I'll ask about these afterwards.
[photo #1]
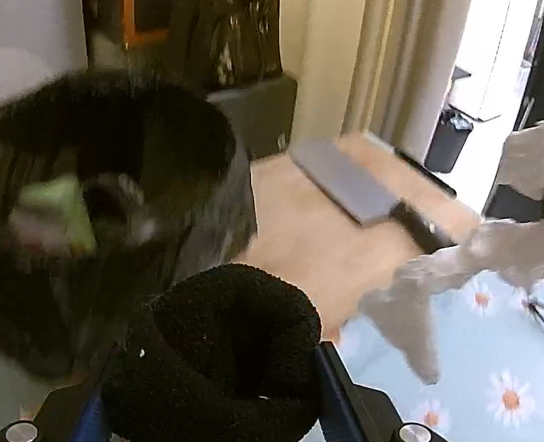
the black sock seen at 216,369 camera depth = 0.10 m.
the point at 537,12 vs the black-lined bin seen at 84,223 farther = The point at 537,12.
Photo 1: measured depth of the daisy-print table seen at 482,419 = 0.35 m.
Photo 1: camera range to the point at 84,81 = 0.35 m.
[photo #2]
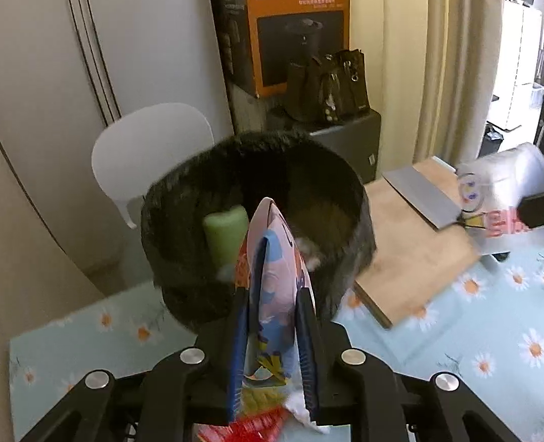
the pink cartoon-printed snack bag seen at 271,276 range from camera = 0.11 m.
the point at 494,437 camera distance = 0.04 m.
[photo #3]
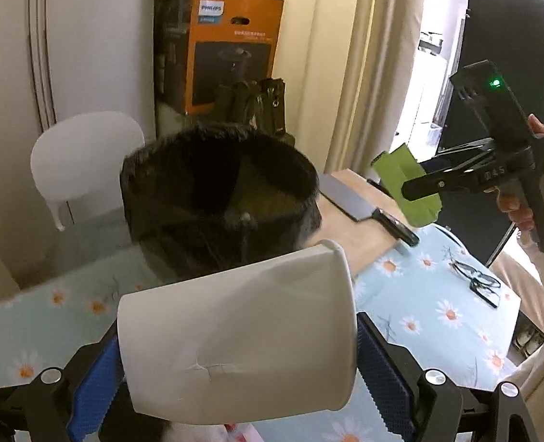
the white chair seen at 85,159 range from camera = 0.82 m.
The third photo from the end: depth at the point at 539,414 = 0.35 m.
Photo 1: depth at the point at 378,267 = 0.46 m.
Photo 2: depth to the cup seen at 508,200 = 0.15 m.
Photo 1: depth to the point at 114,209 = 0.45 m.
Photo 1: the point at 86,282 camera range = 0.21 m.
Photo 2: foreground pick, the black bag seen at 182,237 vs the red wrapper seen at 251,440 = The red wrapper.
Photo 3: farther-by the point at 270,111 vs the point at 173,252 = 0.86 m.
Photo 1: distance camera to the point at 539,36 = 0.82 m.
